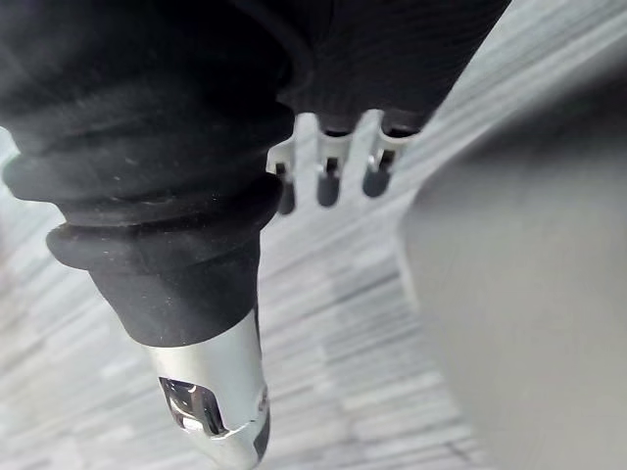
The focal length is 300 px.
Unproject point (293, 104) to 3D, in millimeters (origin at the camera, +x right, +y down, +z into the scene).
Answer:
(-4, -42, 86)

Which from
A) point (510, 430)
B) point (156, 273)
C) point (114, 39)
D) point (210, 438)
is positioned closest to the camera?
point (114, 39)

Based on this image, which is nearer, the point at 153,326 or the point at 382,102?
the point at 153,326

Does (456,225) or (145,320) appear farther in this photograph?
(456,225)

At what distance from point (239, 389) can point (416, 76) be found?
100mm

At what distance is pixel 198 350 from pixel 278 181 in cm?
4.5

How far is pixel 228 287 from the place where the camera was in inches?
2.67

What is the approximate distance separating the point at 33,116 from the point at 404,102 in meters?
0.09

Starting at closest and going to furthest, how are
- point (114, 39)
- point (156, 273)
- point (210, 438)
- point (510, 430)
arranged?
point (114, 39) < point (156, 273) < point (210, 438) < point (510, 430)

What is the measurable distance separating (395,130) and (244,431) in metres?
0.13

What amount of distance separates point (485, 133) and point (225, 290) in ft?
0.97

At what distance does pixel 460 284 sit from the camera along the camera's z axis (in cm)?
27.7

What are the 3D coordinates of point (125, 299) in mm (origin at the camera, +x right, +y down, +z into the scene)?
(-39, 11, 63)

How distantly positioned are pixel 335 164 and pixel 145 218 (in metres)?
0.12

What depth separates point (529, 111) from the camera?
25.8 cm

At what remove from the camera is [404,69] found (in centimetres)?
7.9

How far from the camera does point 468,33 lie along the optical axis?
0.07 meters

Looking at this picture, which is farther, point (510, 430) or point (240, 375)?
point (510, 430)

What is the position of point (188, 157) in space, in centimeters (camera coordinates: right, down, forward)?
(-2.0, -1.5, 5.0)

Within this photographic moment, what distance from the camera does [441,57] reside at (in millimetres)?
76

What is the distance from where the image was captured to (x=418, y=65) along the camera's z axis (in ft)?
0.26

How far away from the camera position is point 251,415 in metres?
0.09

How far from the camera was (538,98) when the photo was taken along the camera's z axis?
25.9cm
